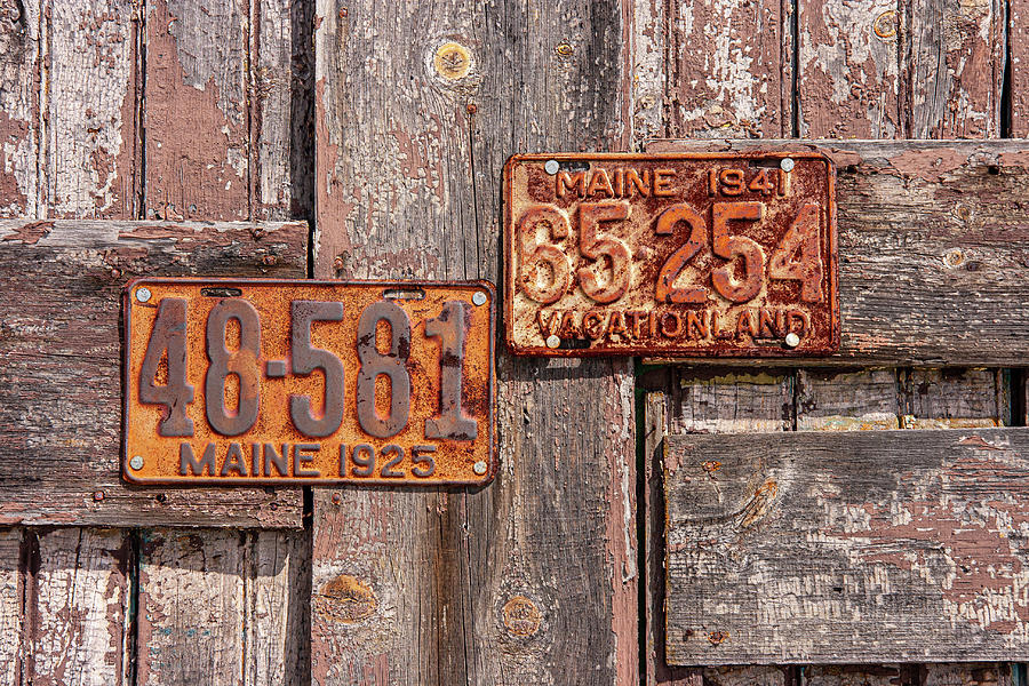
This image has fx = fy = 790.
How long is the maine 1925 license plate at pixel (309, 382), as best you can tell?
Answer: I'd say 286 millimeters.
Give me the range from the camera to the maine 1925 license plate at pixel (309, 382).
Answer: 622 millimeters.
